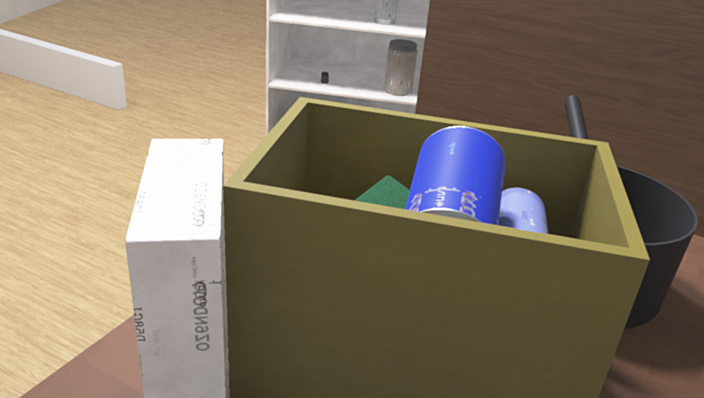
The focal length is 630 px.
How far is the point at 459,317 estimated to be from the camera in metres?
0.470

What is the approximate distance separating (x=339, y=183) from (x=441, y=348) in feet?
0.753

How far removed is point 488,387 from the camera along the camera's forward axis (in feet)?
1.629

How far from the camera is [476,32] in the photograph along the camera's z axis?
114.7 cm

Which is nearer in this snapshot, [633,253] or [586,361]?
[633,253]

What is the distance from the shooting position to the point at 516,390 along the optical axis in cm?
49.2

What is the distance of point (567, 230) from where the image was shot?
24.62 inches

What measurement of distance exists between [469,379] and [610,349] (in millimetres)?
109

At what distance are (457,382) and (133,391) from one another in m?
0.291

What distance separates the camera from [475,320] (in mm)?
468

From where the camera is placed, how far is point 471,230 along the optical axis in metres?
0.433

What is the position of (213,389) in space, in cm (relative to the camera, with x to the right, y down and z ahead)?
(-10.2, 14.0, 46.1)

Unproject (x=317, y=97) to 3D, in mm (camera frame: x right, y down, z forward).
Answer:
(-119, -351, 2158)

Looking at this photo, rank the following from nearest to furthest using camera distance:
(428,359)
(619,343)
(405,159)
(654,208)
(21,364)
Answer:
(428,359), (405,159), (619,343), (654,208), (21,364)

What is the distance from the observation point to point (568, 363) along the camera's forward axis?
1.538 feet

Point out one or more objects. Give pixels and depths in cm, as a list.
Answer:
- box (180, 270): 40.5 cm

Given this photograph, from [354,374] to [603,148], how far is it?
0.304m
